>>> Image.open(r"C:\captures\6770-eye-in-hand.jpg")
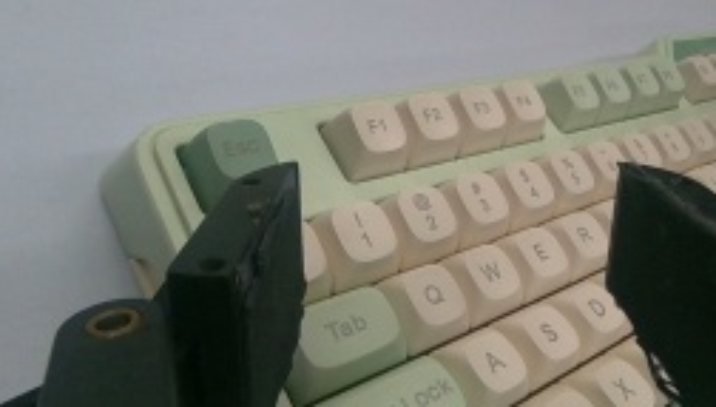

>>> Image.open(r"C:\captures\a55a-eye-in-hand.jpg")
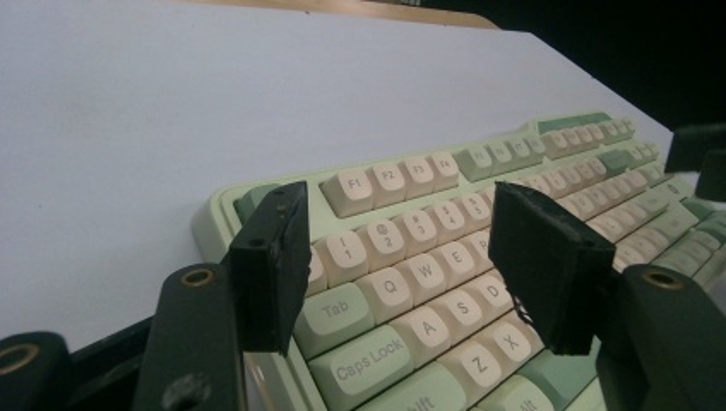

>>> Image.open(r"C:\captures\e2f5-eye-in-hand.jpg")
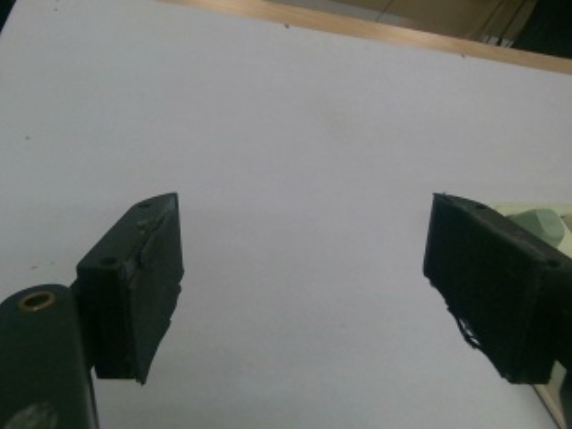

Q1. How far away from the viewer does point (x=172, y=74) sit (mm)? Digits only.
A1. 238

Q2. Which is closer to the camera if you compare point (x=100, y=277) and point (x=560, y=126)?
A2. point (x=100, y=277)

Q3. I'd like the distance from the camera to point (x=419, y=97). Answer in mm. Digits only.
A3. 319

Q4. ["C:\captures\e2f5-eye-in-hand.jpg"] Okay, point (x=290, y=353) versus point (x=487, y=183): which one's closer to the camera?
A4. point (x=290, y=353)

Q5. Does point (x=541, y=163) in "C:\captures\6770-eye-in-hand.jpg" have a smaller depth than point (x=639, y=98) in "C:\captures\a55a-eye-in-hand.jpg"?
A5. Yes.

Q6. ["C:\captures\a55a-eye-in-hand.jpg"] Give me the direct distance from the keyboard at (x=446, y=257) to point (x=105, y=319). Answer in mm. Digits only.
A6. 129

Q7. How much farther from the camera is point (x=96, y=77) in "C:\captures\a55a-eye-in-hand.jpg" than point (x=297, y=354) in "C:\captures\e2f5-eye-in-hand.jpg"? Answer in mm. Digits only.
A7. 65

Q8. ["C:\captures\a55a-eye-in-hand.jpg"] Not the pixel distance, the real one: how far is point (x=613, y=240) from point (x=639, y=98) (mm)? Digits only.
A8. 567

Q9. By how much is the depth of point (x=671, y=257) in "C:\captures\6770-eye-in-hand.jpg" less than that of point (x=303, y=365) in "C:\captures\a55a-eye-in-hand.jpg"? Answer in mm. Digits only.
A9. 30

